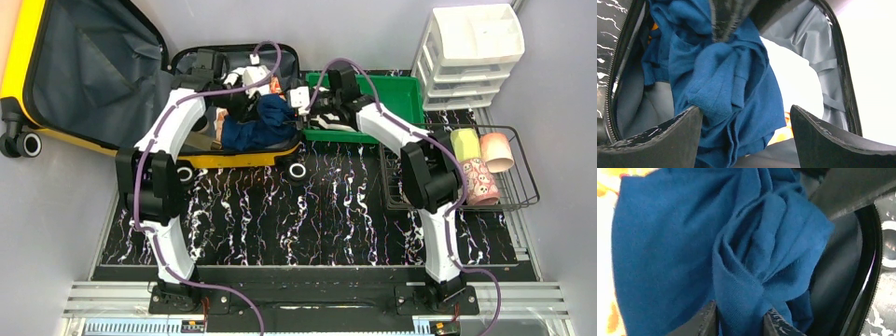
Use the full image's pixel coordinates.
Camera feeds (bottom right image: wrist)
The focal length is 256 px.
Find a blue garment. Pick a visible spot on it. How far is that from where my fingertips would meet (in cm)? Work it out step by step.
Where the fingertips would meet: pixel (738, 308), depth: about 14.9 cm
Blue garment: pixel (741, 280), depth: about 11.7 cm
Forward = object depth - fingertip depth = 11.7 - 14.9 = -3.2 cm
Right of the fingertips: about 0.2 cm
Down from the fingertips: about -1.7 cm
Straight-line distance = sqrt(forward^2 + right^2 + down^2) = sqrt((-3.2)^2 + 0.2^2 + (-1.7)^2) = 3.6 cm
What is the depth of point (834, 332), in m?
0.199
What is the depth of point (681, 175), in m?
0.210
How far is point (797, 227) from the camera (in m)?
0.133
